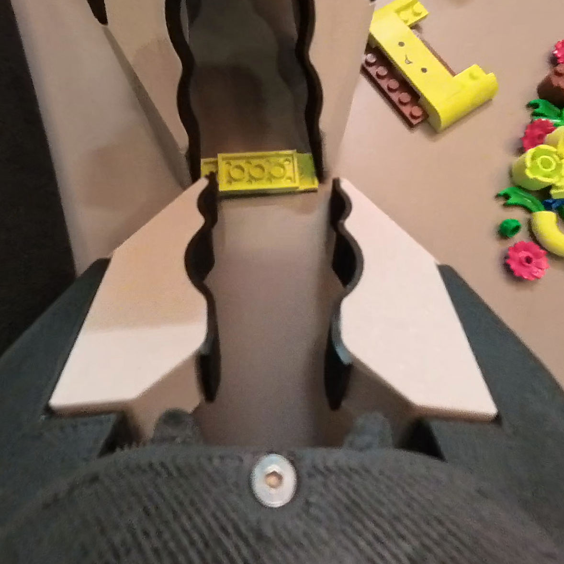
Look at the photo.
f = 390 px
Query: Can you estimate how far the point at 21,395 is from the point at 360,291 (centimeters)? Tell me briefly.
Result: About 6.5 centimeters apart.
Query: Which is closer: the point at 78,8, the point at 270,520? Tell me briefly.
Result: The point at 270,520 is in front.
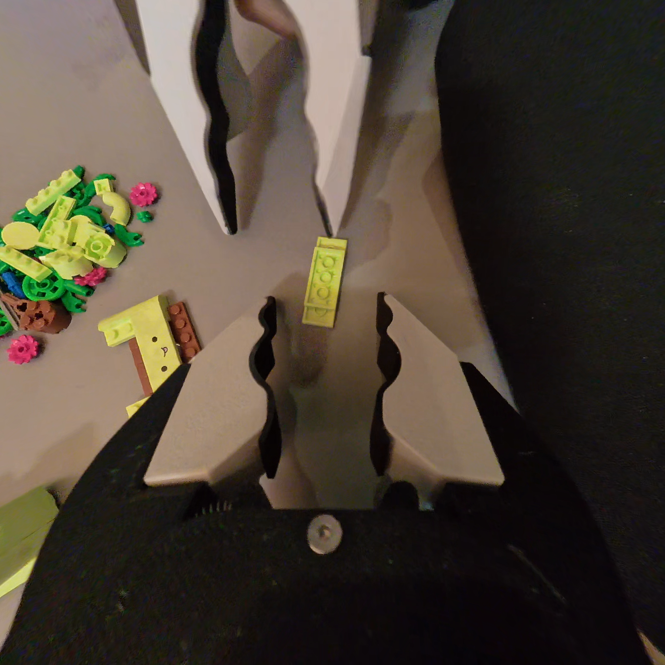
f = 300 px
Query: Can you estimate how far the point at 637,272 is from the point at 347,247 (centimeters)? Tell me briefly.
Result: About 11.4 centimeters apart.
Query: Which is closer: the point at 637,272, the point at 467,113? Tell me briefly.
Result: The point at 637,272 is in front.
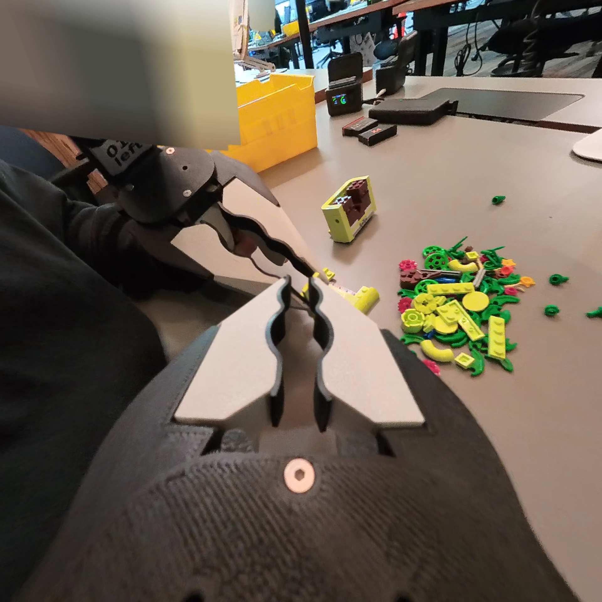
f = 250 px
Query: Can you estimate how far the point at 513,189 is from the point at 533,12 (centimeters)? Tell me briefly.
Result: About 169.8 centimeters apart.
Query: Which is closer: the point at 420,580, the point at 551,3? Tell me briefly.
Result: The point at 420,580 is in front.
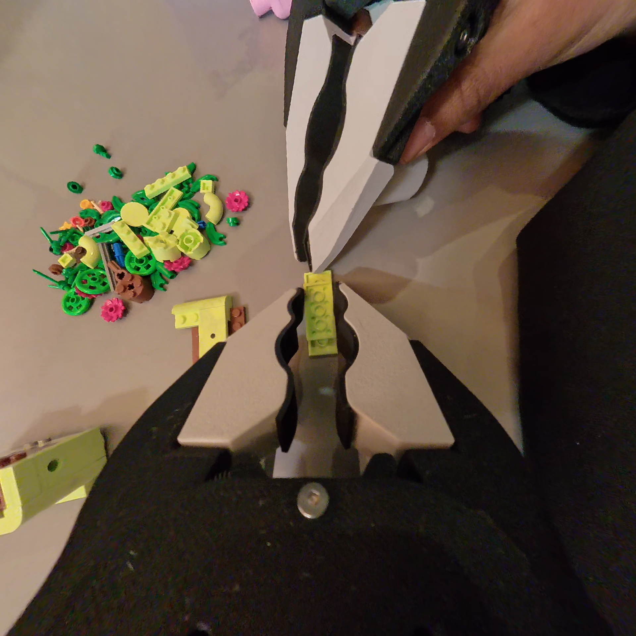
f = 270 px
Query: Can you estimate how far the point at 49,129 is from the point at 194,323 (centimeters)? Tell me briefly.
Result: About 21.3 centimeters apart.
Query: Which is closer: the point at 398,83, the point at 49,129? Tell me briefly.
Result: The point at 398,83 is in front.
